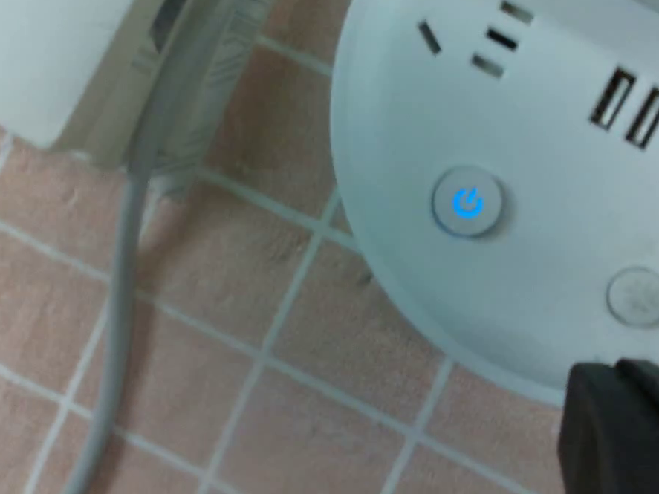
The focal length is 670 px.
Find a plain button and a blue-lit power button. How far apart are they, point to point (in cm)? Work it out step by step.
Plain button: pixel (639, 297), depth ≈ 15.5 cm
Blue-lit power button: pixel (467, 203), depth ≈ 15.8 cm
Offset in the image plane ≈ 4.4 cm
Depth offset = 15.8 - 15.5 = 0.3 cm
Straight-line distance = √(offset in the image plane² + depth offset²) = √(4.4² + 0.3²) = 4.4 cm
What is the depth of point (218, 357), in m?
0.198
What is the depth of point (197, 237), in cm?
19.7
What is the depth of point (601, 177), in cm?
15.5
